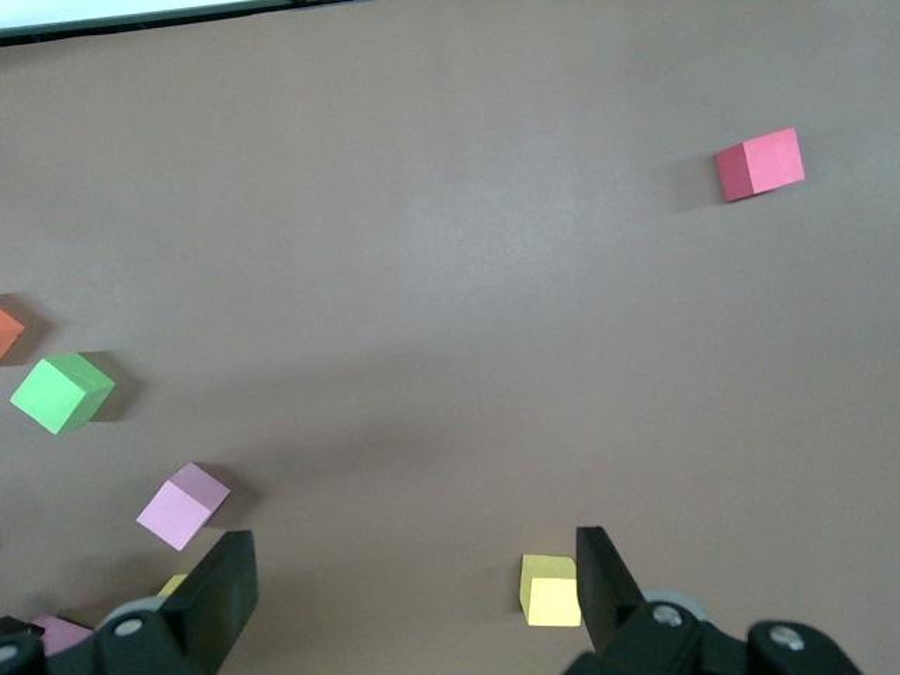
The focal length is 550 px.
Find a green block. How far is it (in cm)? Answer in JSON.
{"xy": [61, 391], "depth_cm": 58.3}
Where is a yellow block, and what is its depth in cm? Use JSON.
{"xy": [549, 591], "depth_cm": 63.3}
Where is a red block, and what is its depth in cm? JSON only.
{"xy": [760, 163], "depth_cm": 60.1}
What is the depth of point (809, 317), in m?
0.677
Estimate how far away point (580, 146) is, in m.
0.646
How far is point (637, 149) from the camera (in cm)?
64.9
